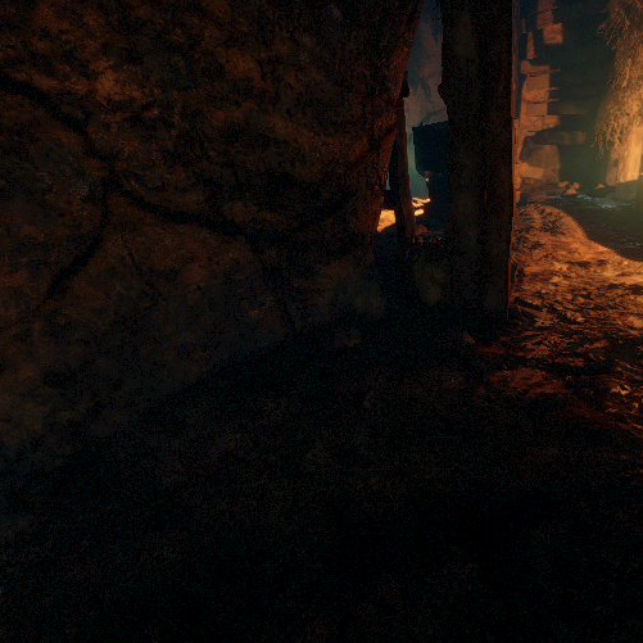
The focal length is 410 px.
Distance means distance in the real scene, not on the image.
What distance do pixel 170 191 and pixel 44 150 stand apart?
82 centimetres

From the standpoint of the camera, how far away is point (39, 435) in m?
3.03

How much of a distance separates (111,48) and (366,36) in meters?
1.86

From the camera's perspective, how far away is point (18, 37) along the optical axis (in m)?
2.43

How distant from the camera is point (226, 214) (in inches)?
137

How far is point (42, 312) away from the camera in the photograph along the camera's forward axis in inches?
119

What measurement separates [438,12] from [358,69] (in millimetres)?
8162

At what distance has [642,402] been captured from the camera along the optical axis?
2899 mm

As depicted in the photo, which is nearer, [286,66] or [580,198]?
[286,66]

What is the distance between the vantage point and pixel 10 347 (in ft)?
9.65

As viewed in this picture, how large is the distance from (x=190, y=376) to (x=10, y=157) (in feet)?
6.77

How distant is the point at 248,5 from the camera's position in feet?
8.91

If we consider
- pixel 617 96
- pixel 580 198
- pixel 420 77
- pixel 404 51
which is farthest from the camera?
pixel 420 77

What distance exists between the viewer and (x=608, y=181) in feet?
24.4

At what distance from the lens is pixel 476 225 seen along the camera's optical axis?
3574 mm

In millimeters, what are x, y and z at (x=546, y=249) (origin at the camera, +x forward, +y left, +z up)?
(5289, -2991, 970)

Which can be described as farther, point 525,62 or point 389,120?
point 525,62

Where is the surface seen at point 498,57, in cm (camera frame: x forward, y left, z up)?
(288, -132, 197)

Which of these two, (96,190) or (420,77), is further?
(420,77)

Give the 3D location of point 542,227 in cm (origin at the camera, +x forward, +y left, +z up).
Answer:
(598, -333, 143)

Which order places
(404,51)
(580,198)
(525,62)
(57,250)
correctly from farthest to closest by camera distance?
1. (525,62)
2. (580,198)
3. (404,51)
4. (57,250)

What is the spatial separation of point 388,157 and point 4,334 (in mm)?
3400

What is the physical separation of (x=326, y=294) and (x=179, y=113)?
2212 millimetres
